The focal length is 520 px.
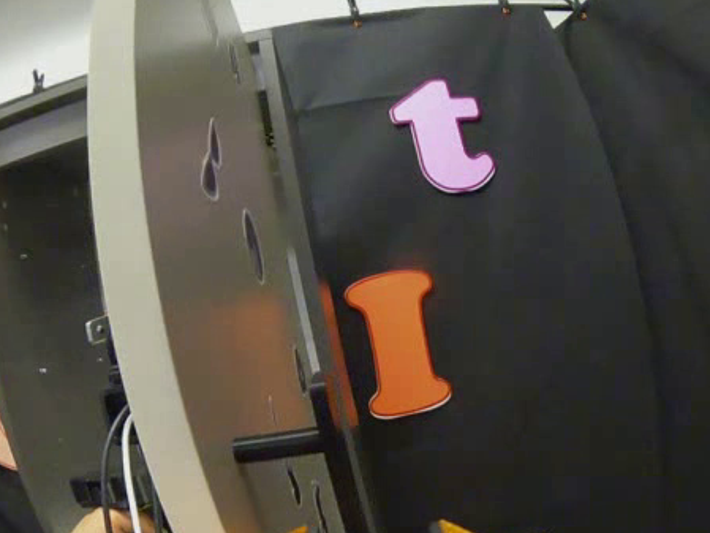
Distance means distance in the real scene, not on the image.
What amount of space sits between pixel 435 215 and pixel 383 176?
15.5 cm

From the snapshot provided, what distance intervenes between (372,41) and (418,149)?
1.240 ft

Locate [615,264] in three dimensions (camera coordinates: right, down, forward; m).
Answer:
(0.640, -0.013, 1.129)

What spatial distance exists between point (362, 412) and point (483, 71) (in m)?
1.00

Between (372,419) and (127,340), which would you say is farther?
(372,419)

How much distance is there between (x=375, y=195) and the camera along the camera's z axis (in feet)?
3.65

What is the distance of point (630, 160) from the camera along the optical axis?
116.8cm

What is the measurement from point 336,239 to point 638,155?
818mm

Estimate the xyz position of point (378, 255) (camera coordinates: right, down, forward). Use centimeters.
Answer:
(5.1, -2.7, 108.4)

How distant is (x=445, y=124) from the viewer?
3.831 feet

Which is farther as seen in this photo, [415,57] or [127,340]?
[415,57]

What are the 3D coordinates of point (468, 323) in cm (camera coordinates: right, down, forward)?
(24.8, 13.9, 107.4)

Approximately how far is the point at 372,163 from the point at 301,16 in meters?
0.72

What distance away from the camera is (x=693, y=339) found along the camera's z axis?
3.232 feet

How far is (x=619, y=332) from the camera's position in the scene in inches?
42.98

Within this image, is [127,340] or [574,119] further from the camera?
[574,119]

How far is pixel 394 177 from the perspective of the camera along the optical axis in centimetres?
112.5

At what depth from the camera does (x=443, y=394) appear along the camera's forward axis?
1.03 metres

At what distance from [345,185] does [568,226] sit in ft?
1.78

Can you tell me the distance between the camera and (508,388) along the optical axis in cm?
105.2

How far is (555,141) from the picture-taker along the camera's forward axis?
119.2cm
